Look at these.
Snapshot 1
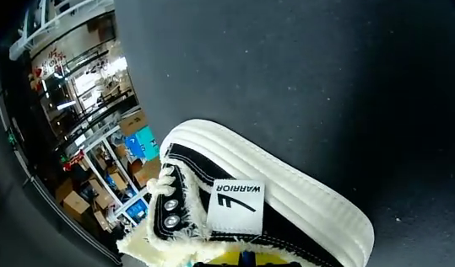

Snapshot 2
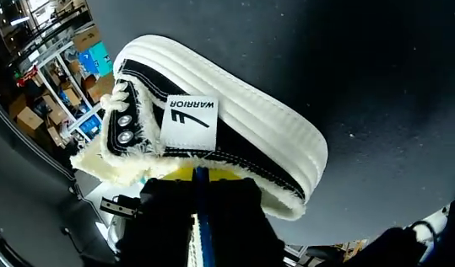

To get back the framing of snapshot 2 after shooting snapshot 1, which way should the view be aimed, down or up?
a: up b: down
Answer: b
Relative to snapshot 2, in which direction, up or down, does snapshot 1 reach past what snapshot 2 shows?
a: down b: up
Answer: b
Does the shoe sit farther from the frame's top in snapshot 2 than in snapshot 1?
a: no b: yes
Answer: a
